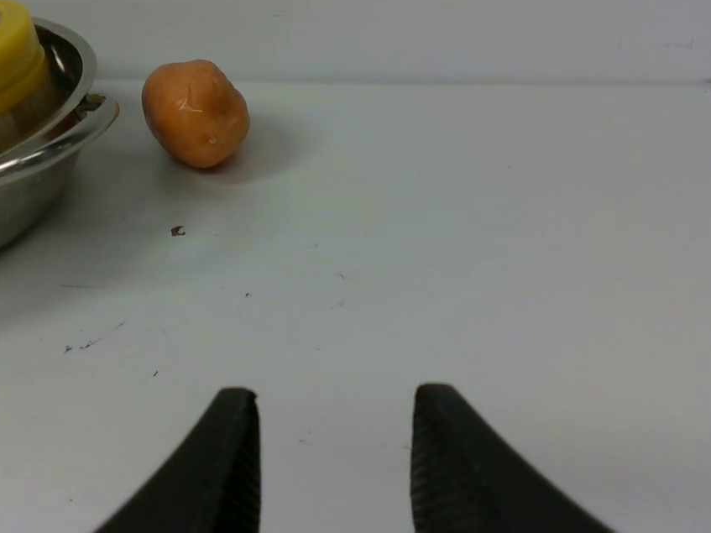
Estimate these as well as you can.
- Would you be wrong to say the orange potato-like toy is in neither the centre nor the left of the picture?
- yes
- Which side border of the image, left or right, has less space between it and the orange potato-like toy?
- left
